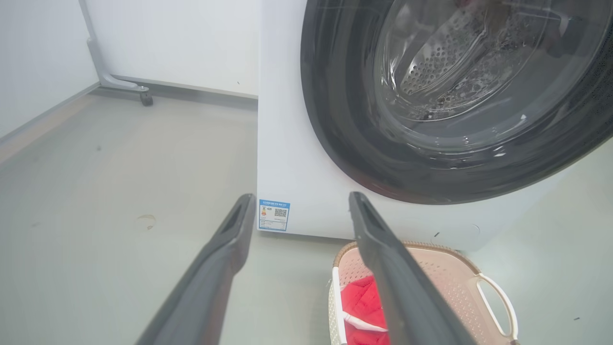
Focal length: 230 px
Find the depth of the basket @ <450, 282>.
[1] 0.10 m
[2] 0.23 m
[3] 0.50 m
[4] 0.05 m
3
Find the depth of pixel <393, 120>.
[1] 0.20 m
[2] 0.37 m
2
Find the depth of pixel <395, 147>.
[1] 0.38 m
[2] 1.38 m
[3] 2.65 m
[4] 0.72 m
1
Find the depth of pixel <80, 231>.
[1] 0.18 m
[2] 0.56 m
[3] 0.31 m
2
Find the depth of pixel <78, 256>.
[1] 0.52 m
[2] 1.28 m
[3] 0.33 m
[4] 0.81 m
1
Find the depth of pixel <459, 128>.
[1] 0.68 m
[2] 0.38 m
2
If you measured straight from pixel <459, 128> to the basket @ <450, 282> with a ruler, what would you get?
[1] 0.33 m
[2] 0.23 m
1
